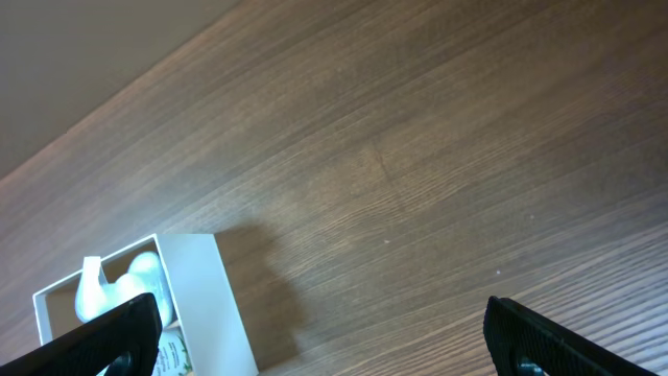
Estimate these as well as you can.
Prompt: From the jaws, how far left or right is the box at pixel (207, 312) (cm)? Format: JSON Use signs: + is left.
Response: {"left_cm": 13.8}

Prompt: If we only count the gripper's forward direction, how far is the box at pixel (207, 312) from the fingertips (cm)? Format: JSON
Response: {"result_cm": 20.9}

